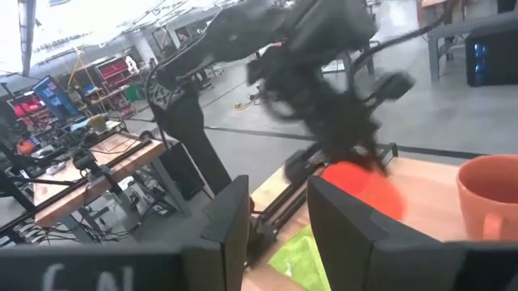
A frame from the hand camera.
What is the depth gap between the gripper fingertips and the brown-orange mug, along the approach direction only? 20.5 centimeters
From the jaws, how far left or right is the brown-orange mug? right 28.1 centimeters
